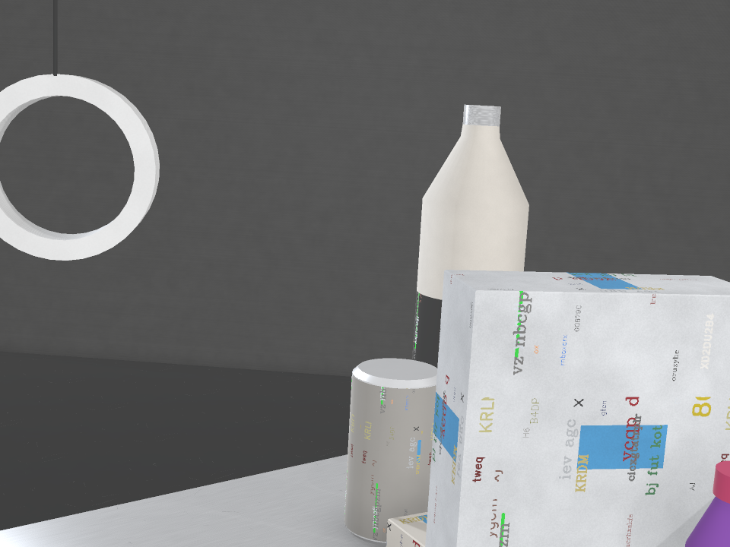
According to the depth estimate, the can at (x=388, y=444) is 0.7 meters from the camera.
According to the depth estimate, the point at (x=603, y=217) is 3.6 meters from the camera.
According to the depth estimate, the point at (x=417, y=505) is 0.7 meters from the camera.
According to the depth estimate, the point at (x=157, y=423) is 3.1 meters from the camera.
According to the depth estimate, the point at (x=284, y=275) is 3.7 meters from the camera.
